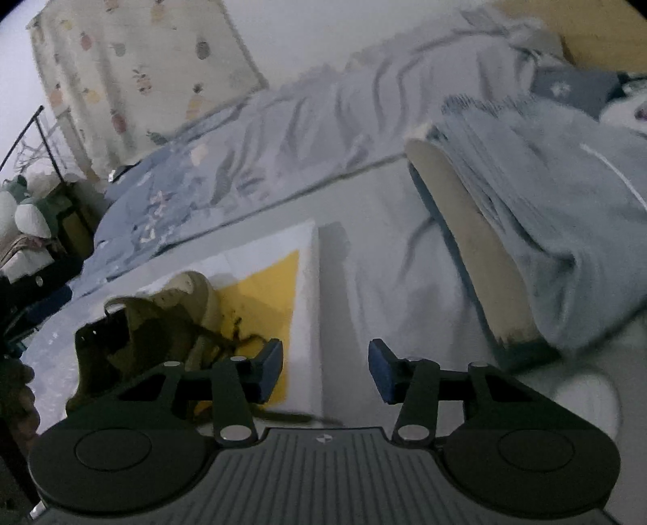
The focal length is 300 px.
From where the picture was taken, point (392, 112) is about 68cm away.
From point (392, 112) to point (237, 392) it is 78cm.
The distance between the lens and point (356, 322) is 27cm.
Measured from the camera, the closer of point (144, 171) and point (237, 392) is point (237, 392).
The estimated depth of point (399, 53) from the camera is 76cm.
Ranking point (141, 362) and point (208, 123) by depth, the farther comes out as point (208, 123).
